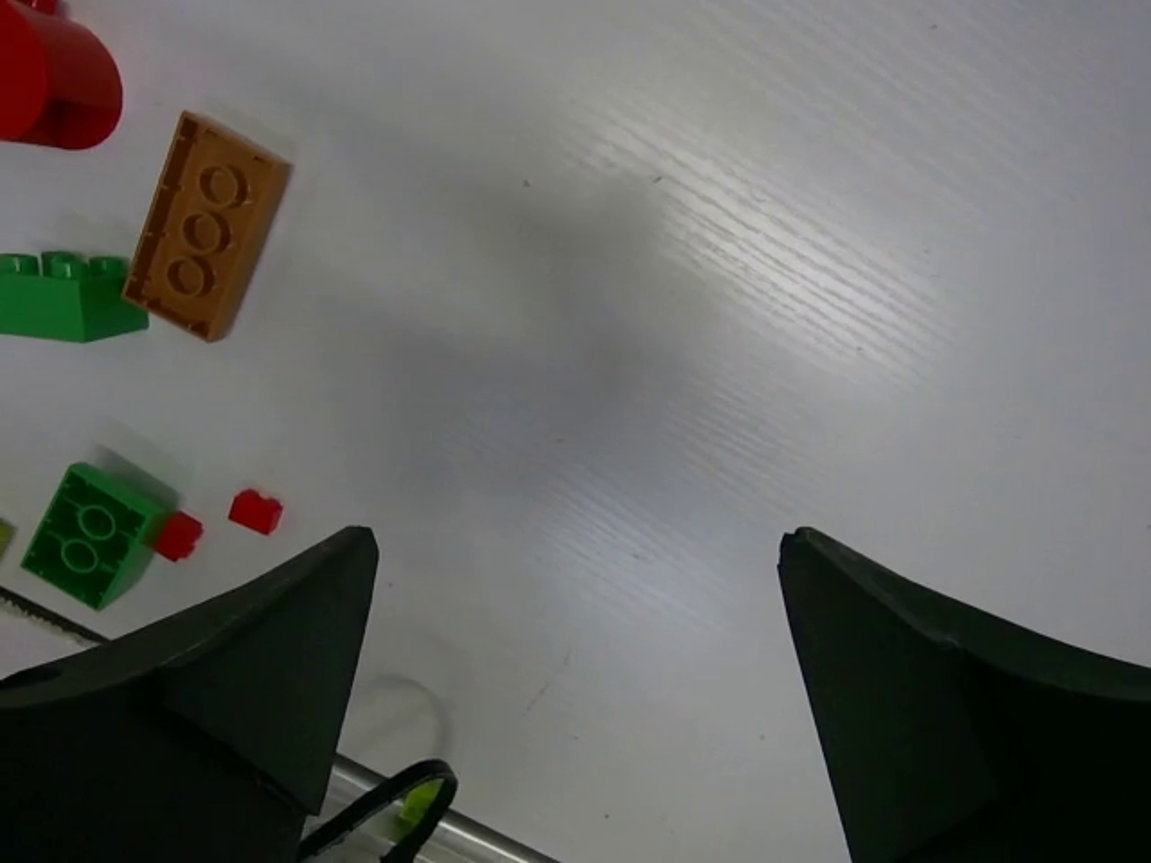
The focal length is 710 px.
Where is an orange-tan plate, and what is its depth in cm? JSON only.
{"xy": [204, 225], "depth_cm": 22.4}
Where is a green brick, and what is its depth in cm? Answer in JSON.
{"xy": [90, 531], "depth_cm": 24.4}
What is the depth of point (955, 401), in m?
0.237
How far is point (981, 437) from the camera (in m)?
0.240
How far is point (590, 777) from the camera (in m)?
0.291
